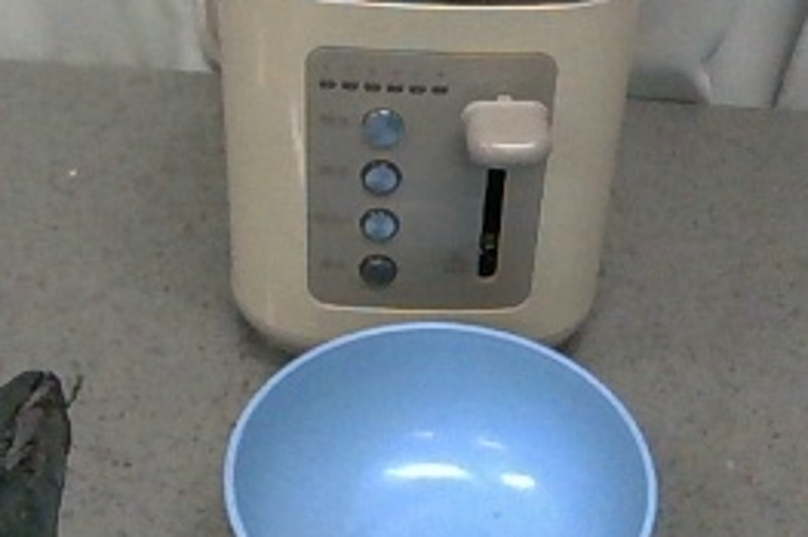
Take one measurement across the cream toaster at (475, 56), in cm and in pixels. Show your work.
Real size: about 15.0 cm
Edges: (210, 56), (628, 56)
Size in pixels = 628 - 210 = 418 px
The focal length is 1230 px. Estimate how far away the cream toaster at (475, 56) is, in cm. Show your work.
Distance = focal length * real size / size in pixels = 1230 * 15.0 / 418 = 44.1 cm
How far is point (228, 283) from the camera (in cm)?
54.8
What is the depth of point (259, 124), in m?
0.435
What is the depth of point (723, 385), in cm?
51.2
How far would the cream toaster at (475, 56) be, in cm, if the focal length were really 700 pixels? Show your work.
Distance = focal length * real size / size in pixels = 700 * 15.0 / 418 = 25.1 cm
